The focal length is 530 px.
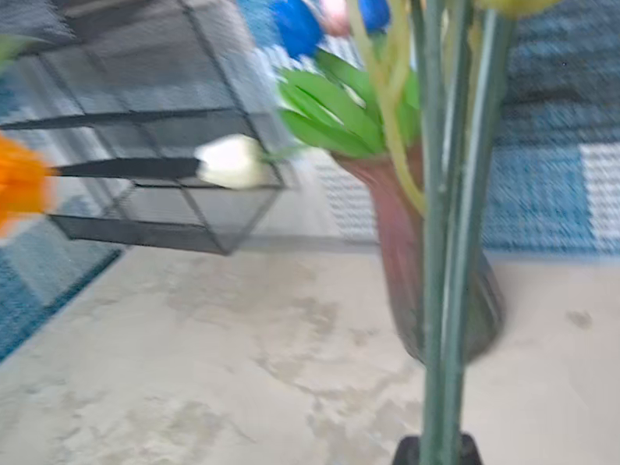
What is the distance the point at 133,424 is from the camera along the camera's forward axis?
2.031 feet

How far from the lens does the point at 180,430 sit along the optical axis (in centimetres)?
58.1

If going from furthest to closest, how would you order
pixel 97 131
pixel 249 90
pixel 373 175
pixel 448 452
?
pixel 97 131, pixel 249 90, pixel 373 175, pixel 448 452

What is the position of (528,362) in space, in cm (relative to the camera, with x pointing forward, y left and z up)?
(44.3, -19.1, -10.7)

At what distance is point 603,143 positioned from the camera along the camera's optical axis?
45.3 centimetres

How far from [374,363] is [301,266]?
21.3 cm

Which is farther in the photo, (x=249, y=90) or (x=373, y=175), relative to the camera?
(x=249, y=90)

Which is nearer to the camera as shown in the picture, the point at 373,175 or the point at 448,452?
the point at 448,452

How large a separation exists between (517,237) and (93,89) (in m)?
0.629

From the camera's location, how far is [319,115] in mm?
406

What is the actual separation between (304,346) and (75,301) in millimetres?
444

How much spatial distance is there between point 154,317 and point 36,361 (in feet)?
0.518

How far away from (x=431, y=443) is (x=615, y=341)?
42.3 centimetres

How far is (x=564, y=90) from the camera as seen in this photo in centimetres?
44.6

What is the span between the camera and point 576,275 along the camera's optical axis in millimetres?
487

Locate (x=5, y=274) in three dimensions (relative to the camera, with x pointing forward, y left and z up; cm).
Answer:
(90.6, 42.3, -4.8)

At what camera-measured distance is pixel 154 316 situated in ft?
2.518

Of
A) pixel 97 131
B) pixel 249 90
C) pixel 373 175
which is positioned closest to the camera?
pixel 373 175

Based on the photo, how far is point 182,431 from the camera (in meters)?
0.578

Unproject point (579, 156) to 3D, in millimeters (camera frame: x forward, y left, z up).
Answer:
(474, -266, 69)

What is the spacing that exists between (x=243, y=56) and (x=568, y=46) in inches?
15.13

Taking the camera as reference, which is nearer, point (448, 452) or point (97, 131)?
point (448, 452)

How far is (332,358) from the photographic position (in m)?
0.559
